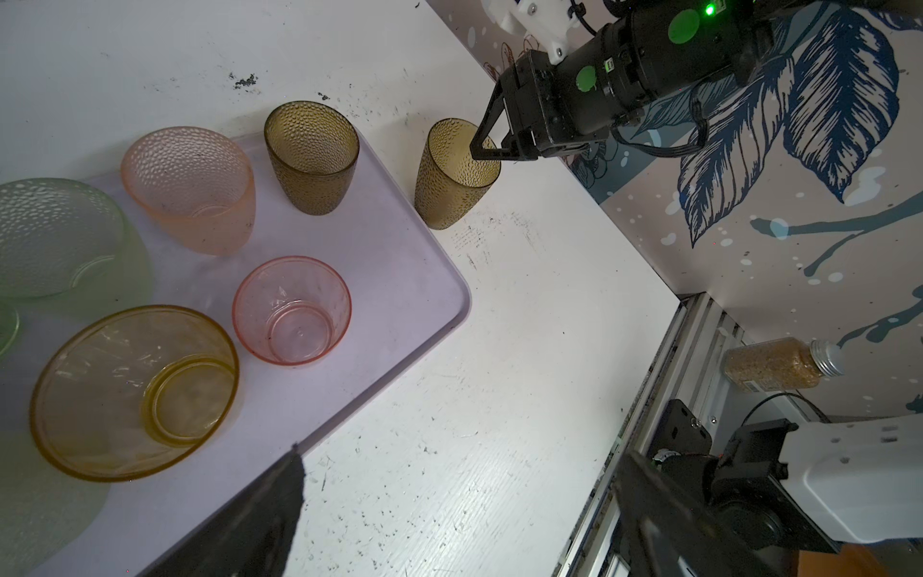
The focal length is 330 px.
Question: Are the robot's fingers to the right of the smooth pink tumbler seen at column 292, row 309?
A) Yes
B) No
Answer: A

Question: For the dimpled dark brown tumbler seen at column 311, row 155 to end up at the amber-yellow tumbler seen at column 135, row 392, does it shift right or left?
A) left
B) right
Answer: A

Question: versus the dimpled dark brown tumbler seen at column 311, row 155, is the amber-yellow tumbler seen at column 135, row 392 farther or closer in camera depth?
A) closer
B) farther
Answer: A

